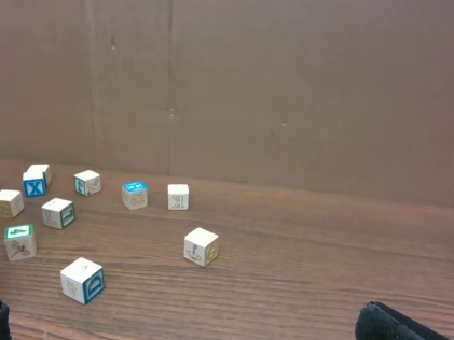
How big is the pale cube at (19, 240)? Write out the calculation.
True span ≈ 3.9 cm
Edge pixels: (17, 226), (23, 259)
Span in the image = √((23 − 17)² + (259 − 226)²) = 34 px
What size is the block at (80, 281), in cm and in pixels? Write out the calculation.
True span ≈ 4.5 cm
Edge pixels: (65, 293), (101, 268)
Span in the image = √((101 − 65)² + (293 − 268)²) = 44 px
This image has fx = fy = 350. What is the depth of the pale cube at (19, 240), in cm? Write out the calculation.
Distance from the camera = focal length × true span / span in the image = 350 × 3.9 / 34 = 40.1 cm
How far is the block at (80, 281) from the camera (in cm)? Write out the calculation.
Distance from the camera = focal length × true span / span in the image = 350 × 4.5 / 44 = 35.8 cm
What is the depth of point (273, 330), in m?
0.33
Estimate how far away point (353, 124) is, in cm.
55.6
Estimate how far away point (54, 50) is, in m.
0.61
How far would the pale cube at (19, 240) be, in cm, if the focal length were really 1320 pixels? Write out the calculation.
Distance from the camera = focal length × true span / span in the image = 1320 × 3.9 / 34 = 151.4 cm
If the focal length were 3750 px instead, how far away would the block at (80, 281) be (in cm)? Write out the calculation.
Distance from the camera = focal length × true span / span in the image = 3750 × 4.5 / 44 = 383.5 cm
